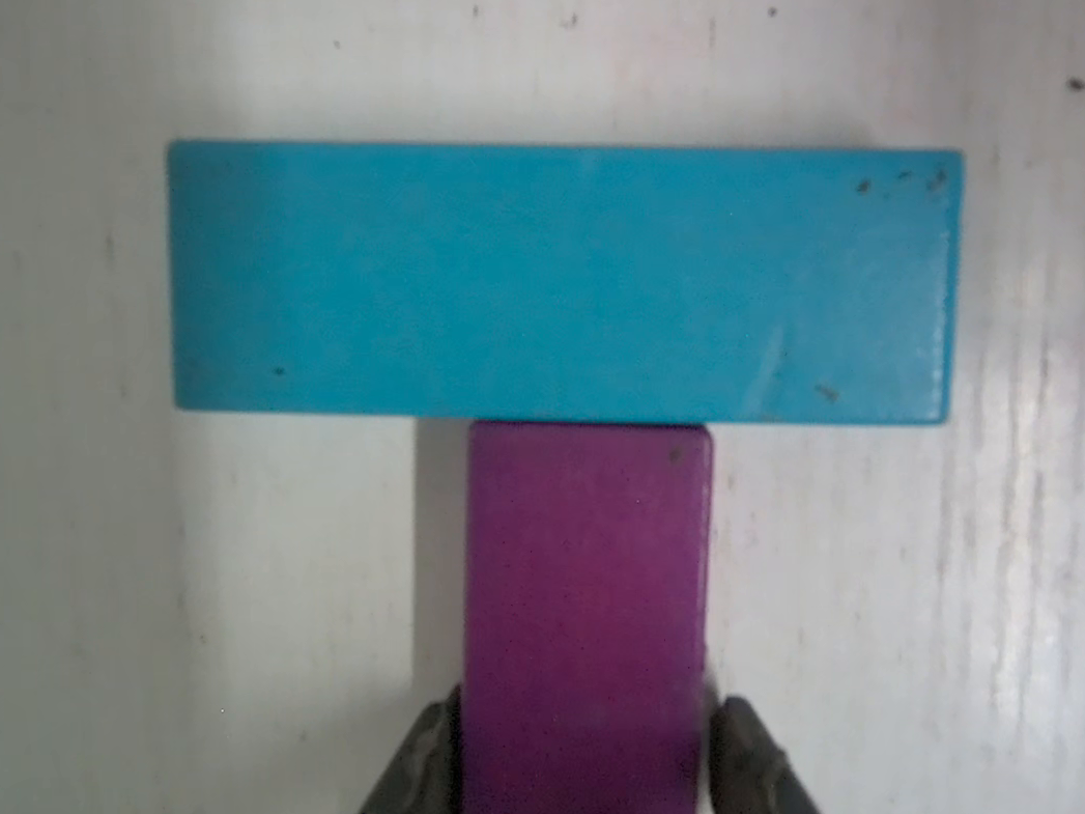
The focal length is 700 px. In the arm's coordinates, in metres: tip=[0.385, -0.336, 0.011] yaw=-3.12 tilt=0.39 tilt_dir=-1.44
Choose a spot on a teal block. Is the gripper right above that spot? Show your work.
Teal block: at (564, 280)
Going straight down, the gripper lands at: (590, 733)
Error right in the image ≈ -0.002 m
Error up in the image ≈ 0.058 m
Image right, in the arm's axes = (cos(yaw), sin(yaw)) = (cos(-3.12), sin(-3.12)) = (-1.000, -0.022)
Image up, in the arm's axes = (-sin(yaw), cos(yaw)) = (0.022, -1.000)
Move = error right * image right + error up * image up = -0.002 * (-1.000, -0.022) + 0.058 * (0.022, -1.000) = (0.003, -0.058) m
Target = tip + move = (0.385, -0.336) + (0.003, -0.058) = (0.388, -0.394) m
Length of the move = sqrt(0.003^2 + (-0.058)^2) = 0.058 m
Lined up (within 0.02 m)? 0.058 >= 0.02, so no
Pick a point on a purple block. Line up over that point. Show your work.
Purple block: at (582, 589)
Going straight down, the gripper lands at: (590, 733)
Error right in the image ≈ -0.001 m
Error up in the image ≈ 0.023 m
Image right, in the arm's axes = (cos(yaw), sin(yaw)) = (cos(-3.12), sin(-3.12)) = (-1.000, -0.022)
Image up, in the arm's axes = (-sin(yaw), cos(yaw)) = (0.022, -1.000)
Move = error right * image right + error up * image up = -0.001 * (-1.000, -0.022) + 0.023 * (0.022, -1.000) = (0.002, -0.023) m
Target = tip + move = (0.385, -0.336) + (0.002, -0.023) = (0.387, -0.359) m
Length of the move = sqrt(0.002^2 + (-0.023)^2) = 0.023 m
Lined up before moving (within 0.02 m)? 0.023 >= 0.02, so no
